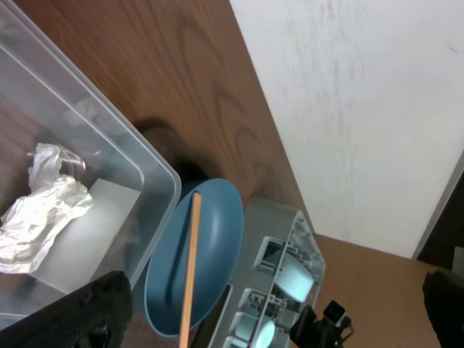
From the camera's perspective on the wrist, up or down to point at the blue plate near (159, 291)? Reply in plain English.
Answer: Should be down.
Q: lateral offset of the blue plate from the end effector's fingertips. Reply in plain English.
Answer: Maybe 0.151 metres to the left.
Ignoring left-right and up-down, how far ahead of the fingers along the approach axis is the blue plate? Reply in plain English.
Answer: Around 0.226 metres forward.
